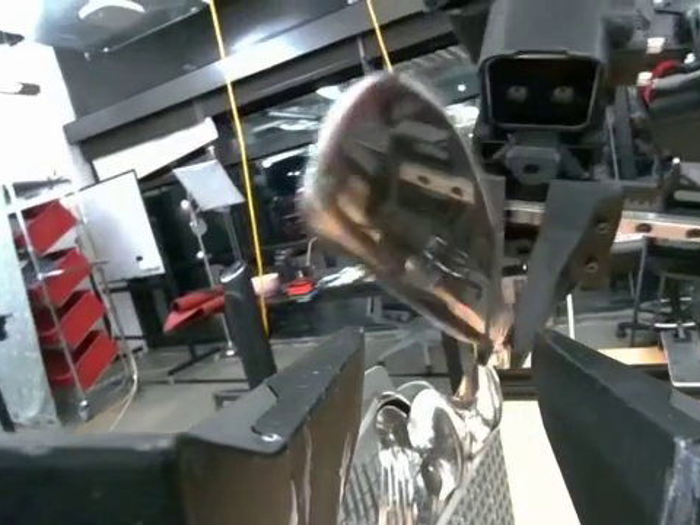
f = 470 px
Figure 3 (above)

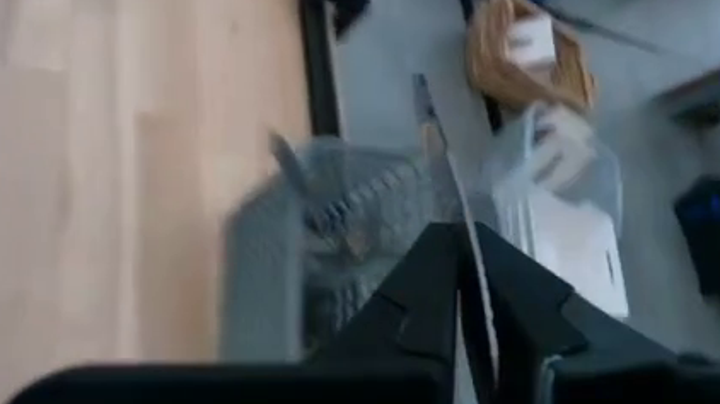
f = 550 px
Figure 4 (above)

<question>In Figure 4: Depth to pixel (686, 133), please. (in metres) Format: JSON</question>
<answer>{"answer_m": 2.9}</answer>
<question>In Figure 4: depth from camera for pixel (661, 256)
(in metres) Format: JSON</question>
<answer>{"answer_m": 2.4}</answer>
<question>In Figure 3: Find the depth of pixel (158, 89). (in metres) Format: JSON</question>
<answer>{"answer_m": 4.1}</answer>
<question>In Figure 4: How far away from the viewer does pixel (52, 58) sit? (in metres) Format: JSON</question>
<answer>{"answer_m": 0.4}</answer>
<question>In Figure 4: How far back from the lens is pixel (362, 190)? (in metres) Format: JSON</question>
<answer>{"answer_m": 0.4}</answer>
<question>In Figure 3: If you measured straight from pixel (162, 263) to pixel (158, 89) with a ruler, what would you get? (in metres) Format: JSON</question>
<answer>{"answer_m": 1.5}</answer>
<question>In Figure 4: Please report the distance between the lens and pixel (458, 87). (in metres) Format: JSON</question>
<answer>{"answer_m": 1.9}</answer>
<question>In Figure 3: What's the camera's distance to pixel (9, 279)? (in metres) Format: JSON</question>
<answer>{"answer_m": 3.4}</answer>
